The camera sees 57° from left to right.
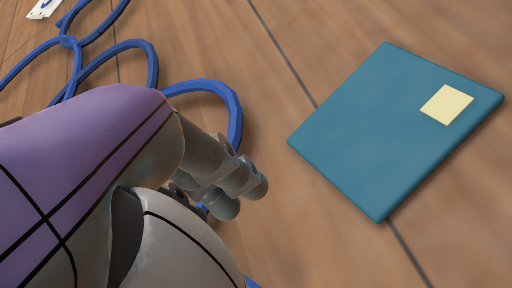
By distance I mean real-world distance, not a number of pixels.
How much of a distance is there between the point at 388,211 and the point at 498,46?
0.640 ft

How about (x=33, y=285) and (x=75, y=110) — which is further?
(x=75, y=110)

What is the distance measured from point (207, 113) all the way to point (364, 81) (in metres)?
0.24

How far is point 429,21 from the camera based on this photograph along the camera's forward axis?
522 mm

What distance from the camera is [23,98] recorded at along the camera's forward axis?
1117 mm

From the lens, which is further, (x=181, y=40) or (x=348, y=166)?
(x=181, y=40)

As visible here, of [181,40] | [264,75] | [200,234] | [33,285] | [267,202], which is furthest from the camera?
[181,40]

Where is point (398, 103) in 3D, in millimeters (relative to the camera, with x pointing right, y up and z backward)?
(141, 40, -471)

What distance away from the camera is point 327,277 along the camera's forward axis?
42.0cm

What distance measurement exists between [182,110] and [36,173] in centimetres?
63.7

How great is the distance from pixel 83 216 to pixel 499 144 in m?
0.40

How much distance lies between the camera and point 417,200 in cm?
41.3

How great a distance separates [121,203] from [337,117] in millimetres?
435

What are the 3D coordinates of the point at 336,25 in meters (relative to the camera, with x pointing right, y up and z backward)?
(0.103, 0.152, -0.610)

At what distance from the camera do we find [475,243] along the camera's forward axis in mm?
366

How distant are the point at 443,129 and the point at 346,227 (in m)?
0.12

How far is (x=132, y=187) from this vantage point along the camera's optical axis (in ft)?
0.32

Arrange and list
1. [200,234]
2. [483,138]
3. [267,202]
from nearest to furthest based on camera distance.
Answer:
[200,234]
[483,138]
[267,202]

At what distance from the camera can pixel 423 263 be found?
1.245ft

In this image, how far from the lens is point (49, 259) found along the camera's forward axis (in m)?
0.07

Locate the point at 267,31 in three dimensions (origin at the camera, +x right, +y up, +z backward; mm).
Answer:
(17, 164, -692)

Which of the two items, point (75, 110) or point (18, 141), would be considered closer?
point (18, 141)

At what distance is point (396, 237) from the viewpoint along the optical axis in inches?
15.93
